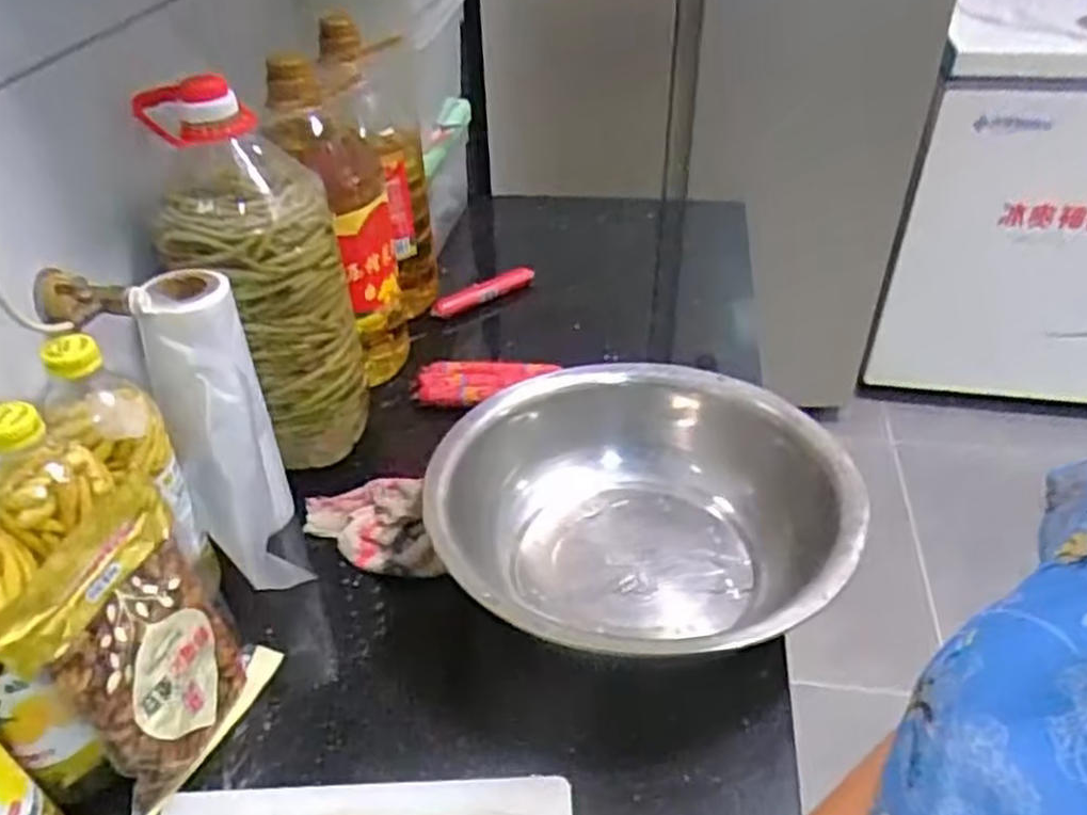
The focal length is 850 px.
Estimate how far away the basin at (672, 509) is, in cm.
76.4
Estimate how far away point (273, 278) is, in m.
0.763
